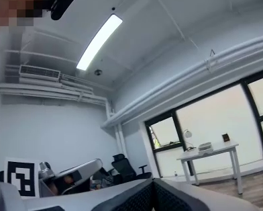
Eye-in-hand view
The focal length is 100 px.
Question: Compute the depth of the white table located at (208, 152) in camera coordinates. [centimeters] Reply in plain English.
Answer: The camera is separated from the white table located at (208, 152) by 87.1 cm.

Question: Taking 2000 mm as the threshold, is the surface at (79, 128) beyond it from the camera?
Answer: Yes.

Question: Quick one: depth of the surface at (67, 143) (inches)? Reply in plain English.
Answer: In camera coordinates, the surface at (67, 143) has a depth of 89.2 in.

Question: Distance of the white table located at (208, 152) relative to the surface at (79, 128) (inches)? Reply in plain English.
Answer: The white table located at (208, 152) lies at a distance from the surface at (79, 128) of about 115.3 in.

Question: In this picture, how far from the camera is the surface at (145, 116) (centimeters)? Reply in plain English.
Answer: Looking through the camera, the surface at (145, 116) is about 259.5 cm away.

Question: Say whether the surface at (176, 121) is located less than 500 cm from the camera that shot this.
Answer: Yes.

